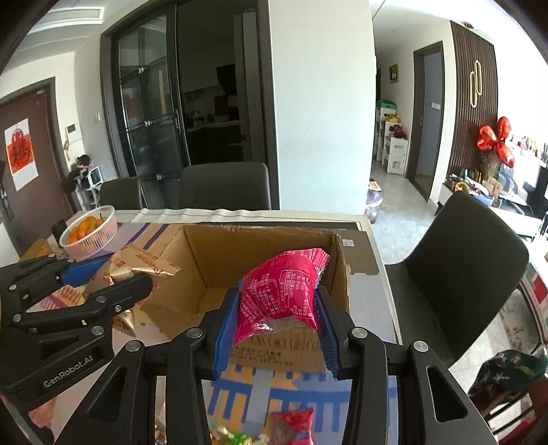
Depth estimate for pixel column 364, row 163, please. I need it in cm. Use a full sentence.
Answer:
Pixel column 364, row 163 has a depth from the camera of 122.9 cm.
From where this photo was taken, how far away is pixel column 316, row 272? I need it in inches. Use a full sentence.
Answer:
The estimated depth of pixel column 316, row 272 from the camera is 4.6 in.
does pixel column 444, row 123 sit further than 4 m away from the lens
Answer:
no
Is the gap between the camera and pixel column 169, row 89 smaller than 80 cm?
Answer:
no
